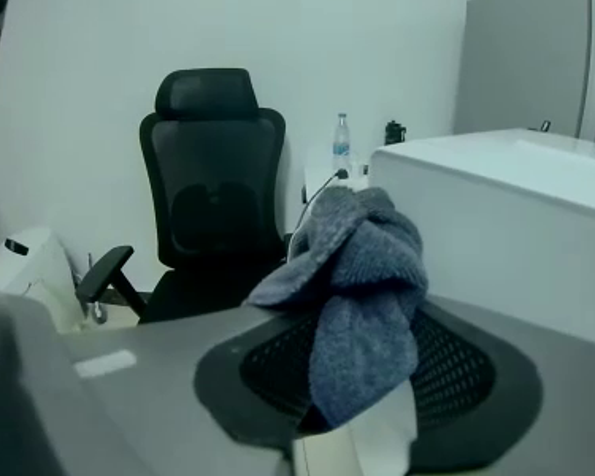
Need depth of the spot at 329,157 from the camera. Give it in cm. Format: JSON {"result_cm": 93.2}
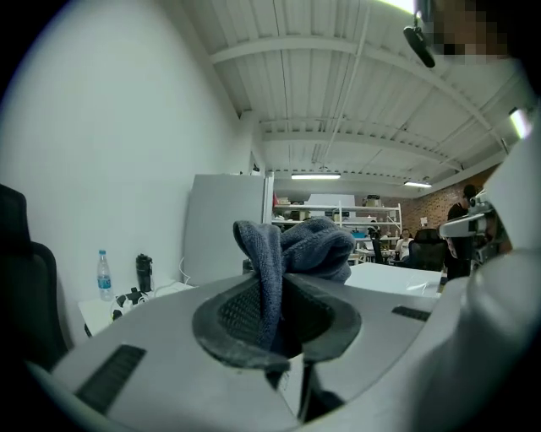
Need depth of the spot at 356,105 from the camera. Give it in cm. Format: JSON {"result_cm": 131.4}
